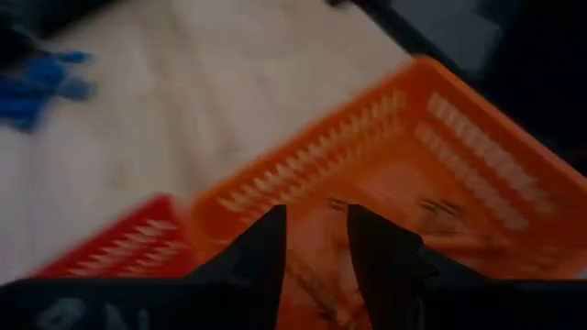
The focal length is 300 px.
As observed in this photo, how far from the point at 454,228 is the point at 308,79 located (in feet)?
0.48

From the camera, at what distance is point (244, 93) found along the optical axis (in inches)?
9.55

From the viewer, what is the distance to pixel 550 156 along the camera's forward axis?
0.12 m

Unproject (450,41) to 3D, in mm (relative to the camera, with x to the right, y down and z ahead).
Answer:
(115, -93, 218)

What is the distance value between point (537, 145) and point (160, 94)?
268mm

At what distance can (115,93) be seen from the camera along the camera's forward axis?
0.915ft

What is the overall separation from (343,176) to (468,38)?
142 millimetres

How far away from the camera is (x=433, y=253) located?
6.8 centimetres

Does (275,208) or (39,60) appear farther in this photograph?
(39,60)

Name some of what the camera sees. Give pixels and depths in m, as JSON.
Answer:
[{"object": "orange basket", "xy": [477, 174], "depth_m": 0.158}]

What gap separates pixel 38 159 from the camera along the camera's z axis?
0.26 metres

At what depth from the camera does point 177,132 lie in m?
0.24

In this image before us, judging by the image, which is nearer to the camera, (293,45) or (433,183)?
(433,183)

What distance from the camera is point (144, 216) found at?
0.15 m

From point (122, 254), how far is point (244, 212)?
7.3cm

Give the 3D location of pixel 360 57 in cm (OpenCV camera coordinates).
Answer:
(5.1, -8.6, 23.1)

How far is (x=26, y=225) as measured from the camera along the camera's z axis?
23.6 centimetres

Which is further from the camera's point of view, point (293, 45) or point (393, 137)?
point (293, 45)
